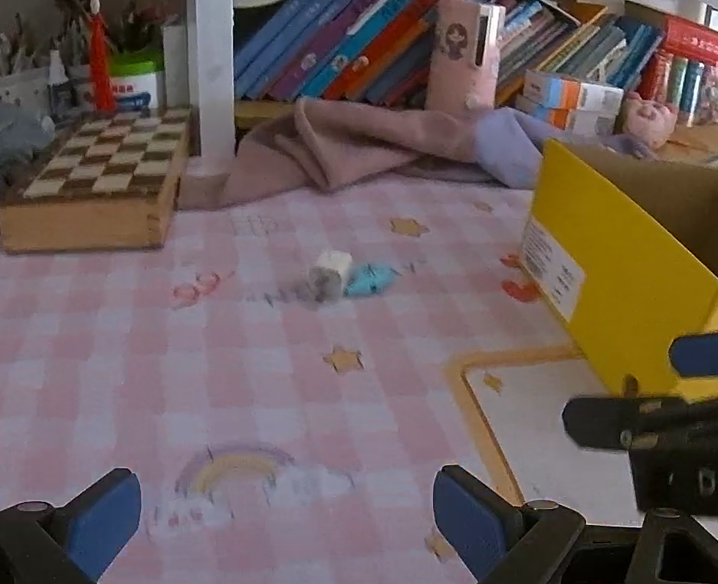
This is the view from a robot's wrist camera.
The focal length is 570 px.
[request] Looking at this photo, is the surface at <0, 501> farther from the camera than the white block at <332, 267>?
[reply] no
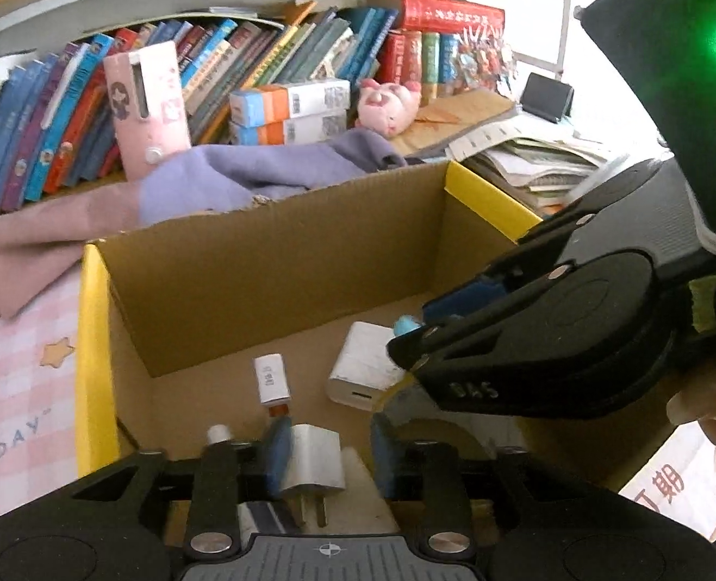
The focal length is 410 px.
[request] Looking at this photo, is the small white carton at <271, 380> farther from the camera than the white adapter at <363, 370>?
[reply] no
